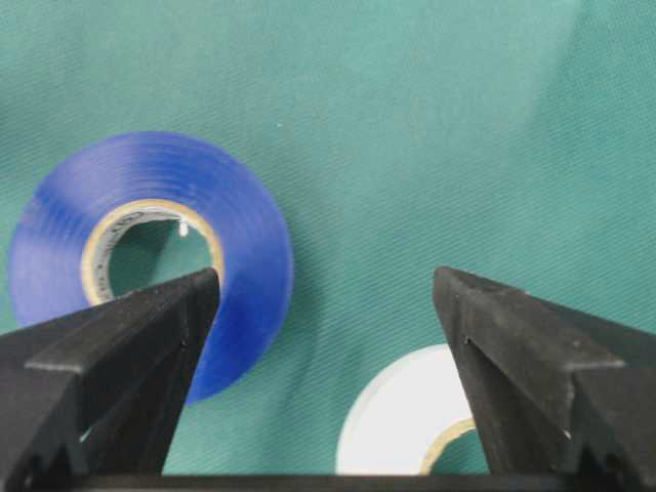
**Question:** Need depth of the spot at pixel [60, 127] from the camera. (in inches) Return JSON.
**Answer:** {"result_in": 7.4}

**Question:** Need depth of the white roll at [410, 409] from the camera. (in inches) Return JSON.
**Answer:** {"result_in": 7.0}

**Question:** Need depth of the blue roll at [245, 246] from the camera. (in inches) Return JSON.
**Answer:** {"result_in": 6.6}

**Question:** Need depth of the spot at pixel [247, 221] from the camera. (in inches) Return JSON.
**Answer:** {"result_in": 6.6}

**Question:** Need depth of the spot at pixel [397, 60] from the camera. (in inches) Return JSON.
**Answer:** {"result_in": 8.0}

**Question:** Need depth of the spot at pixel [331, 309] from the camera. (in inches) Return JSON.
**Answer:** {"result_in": 7.8}

